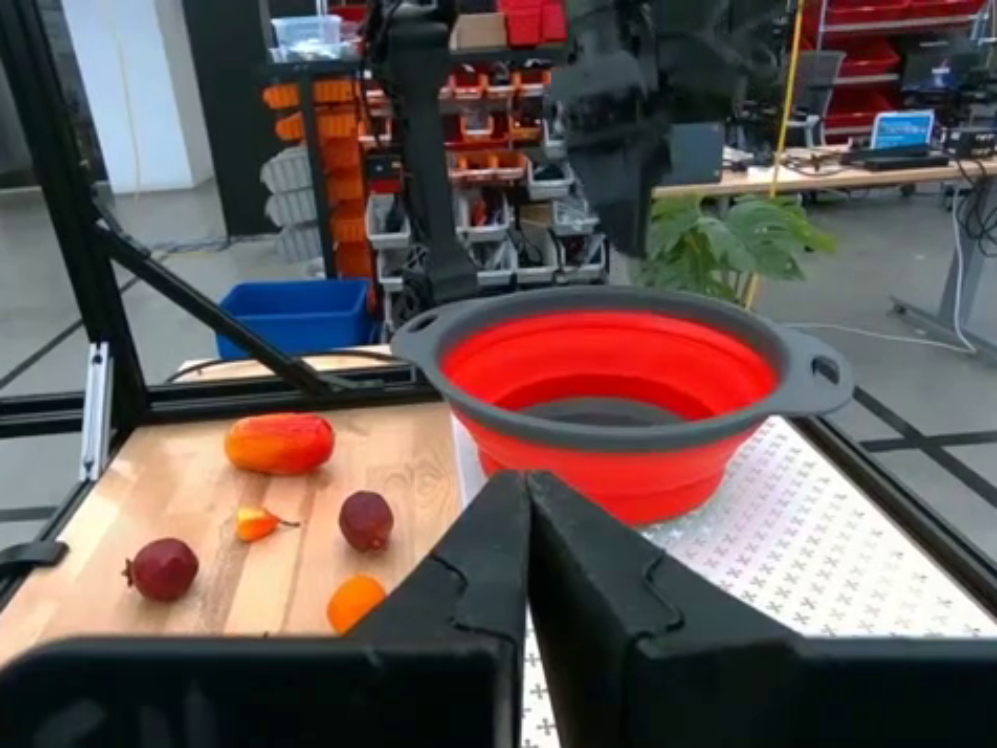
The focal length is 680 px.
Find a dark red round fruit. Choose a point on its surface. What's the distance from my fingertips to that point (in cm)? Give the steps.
Where the fingertips would meet: at (519, 497), depth ≈ 10.9 cm
Dark red round fruit: at (160, 573), depth ≈ 51.3 cm
Forward = object depth − fingertip depth = 51.3 − 10.9 = 40.4 cm
Right of the fingertips ≈ -23.4 cm
Down from the fingertips ≈ 12.7 cm
Total distance = √(forward² + right² + down²) = √(40.4² + (-23.4)² + 12.7²) = 48.4 cm
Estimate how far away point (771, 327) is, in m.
0.38
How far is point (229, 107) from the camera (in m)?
4.44
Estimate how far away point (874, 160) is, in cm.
245.2
